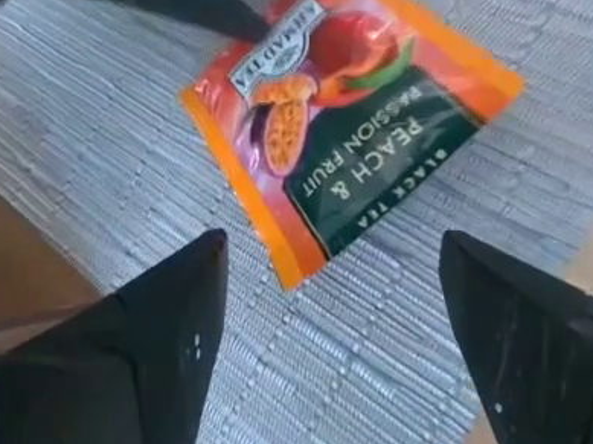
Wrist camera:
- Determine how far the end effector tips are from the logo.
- 60 mm
